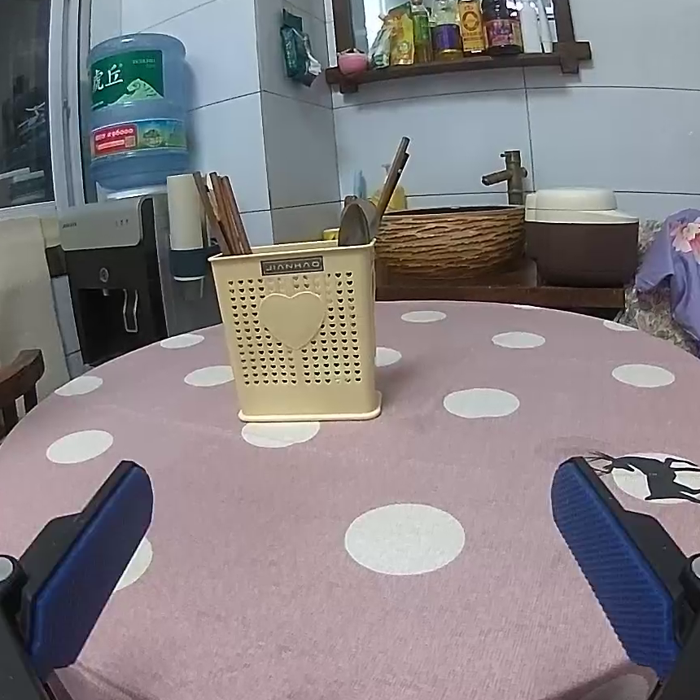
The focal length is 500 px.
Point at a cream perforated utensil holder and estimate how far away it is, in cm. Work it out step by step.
Pixel: (293, 304)
Endpoints: (292, 244), (298, 419)
Span in pixels = sqrt((298 - 292)^2 + (419 - 244)^2) = 175 px
Physical span ≈ 15.9 cm
Depth = focal length * physical span / span in pixels = 500 * 15.9 / 175 = 45.4 cm
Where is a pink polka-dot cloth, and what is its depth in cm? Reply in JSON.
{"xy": [334, 594], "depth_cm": 23.6}
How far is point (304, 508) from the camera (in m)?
0.32
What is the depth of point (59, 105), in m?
1.12
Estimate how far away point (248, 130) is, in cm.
115.9
